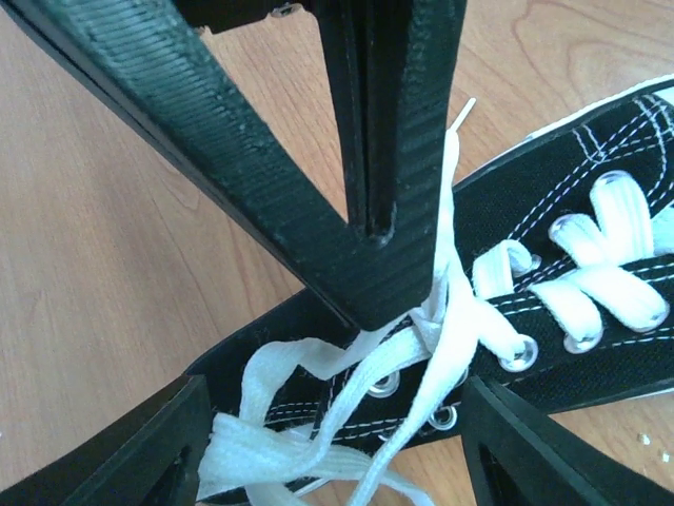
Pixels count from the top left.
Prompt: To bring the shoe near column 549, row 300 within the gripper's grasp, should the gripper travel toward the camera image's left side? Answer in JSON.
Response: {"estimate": "no"}

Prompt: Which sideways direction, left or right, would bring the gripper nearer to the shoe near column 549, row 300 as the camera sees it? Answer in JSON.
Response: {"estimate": "right"}

